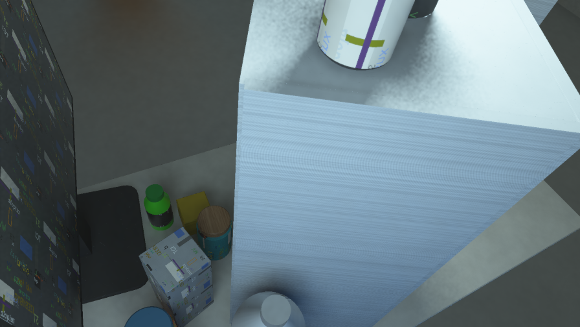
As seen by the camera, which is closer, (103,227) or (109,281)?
(109,281)

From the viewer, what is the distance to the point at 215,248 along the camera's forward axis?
2.242ft

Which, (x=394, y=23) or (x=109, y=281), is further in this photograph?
(x=109, y=281)

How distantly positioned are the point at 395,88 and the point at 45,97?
52.6 cm

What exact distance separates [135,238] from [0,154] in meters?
0.391

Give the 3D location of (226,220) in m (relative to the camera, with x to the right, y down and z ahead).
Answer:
(-0.109, 0.097, 0.662)

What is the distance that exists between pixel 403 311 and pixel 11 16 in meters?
0.761

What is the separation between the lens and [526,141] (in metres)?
0.258

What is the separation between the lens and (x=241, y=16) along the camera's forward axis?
2519 millimetres

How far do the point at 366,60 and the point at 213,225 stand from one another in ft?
1.560

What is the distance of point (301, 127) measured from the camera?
0.841 ft

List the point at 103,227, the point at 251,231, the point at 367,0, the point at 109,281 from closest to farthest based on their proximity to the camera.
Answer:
the point at 367,0, the point at 251,231, the point at 109,281, the point at 103,227

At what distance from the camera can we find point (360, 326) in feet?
2.060

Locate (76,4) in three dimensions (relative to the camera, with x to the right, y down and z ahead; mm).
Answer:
(-1301, -970, 2364)

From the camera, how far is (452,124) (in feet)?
0.815

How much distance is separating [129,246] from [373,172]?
575 mm

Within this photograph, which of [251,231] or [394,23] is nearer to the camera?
[394,23]

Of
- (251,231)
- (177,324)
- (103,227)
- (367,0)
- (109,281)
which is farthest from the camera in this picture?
(103,227)

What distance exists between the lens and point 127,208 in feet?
2.497

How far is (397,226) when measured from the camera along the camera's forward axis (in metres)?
0.358

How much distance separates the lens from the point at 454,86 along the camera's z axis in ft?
0.857

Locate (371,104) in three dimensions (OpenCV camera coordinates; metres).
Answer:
(0.050, -0.037, 0.239)

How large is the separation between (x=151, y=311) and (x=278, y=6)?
433 millimetres
